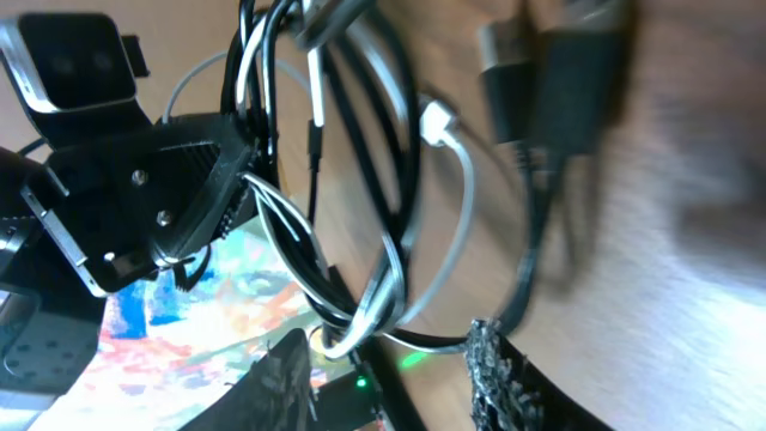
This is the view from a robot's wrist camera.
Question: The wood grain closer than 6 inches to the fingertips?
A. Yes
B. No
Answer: A

